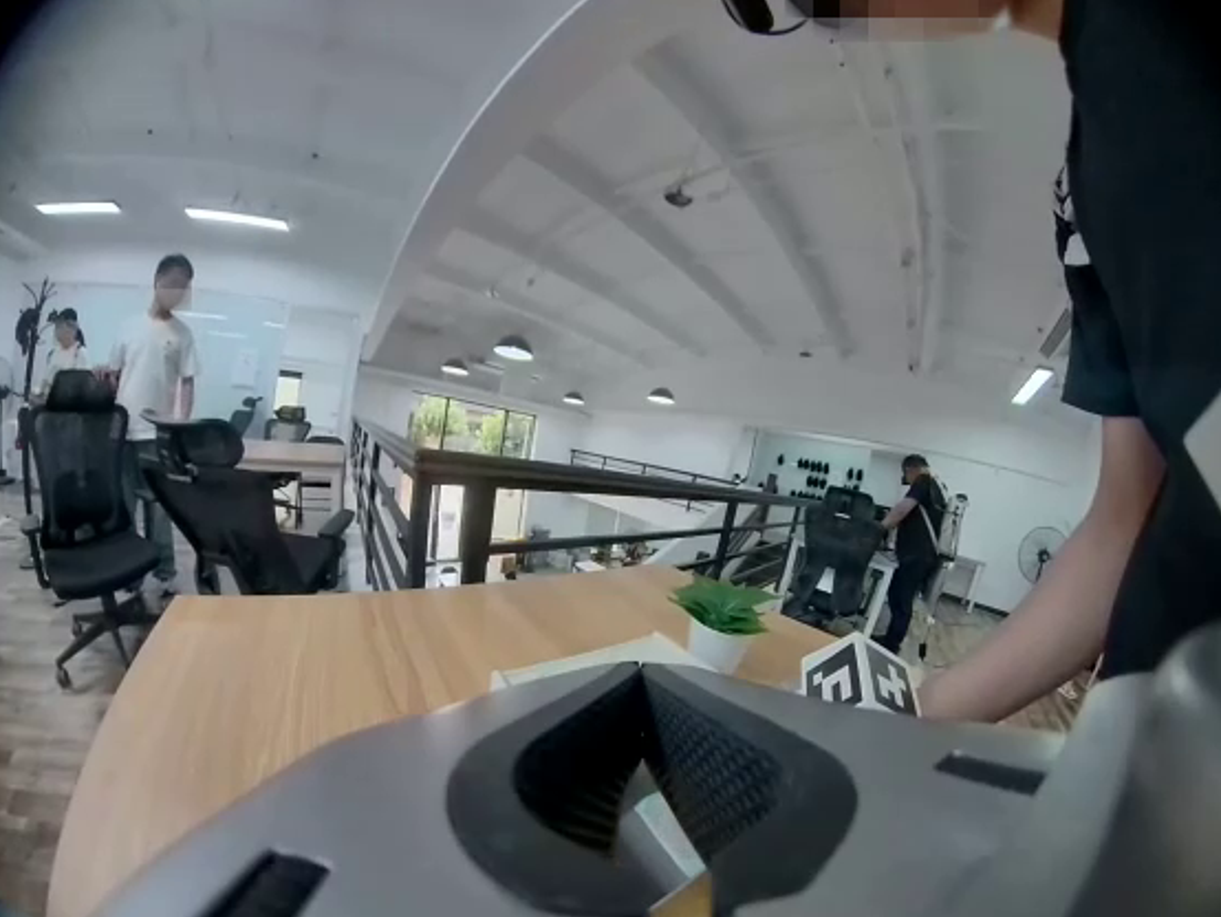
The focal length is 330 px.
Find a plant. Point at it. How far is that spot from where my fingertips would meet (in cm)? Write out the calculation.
Where the fingertips would meet: pixel (663, 657), depth ≈ 11.0 cm
Plant: pixel (721, 607), depth ≈ 52.3 cm
Forward = object depth - fingertip depth = 52.3 - 11.0 = 41.3 cm
Right of the fingertips ≈ 12.4 cm
Down from the fingertips ≈ 11.5 cm
Total distance = √(forward² + right² + down²) = √(41.3² + 12.4² + 11.5²) = 44.6 cm
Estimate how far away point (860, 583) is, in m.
2.017
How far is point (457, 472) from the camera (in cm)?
72.4
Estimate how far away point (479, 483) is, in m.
0.782
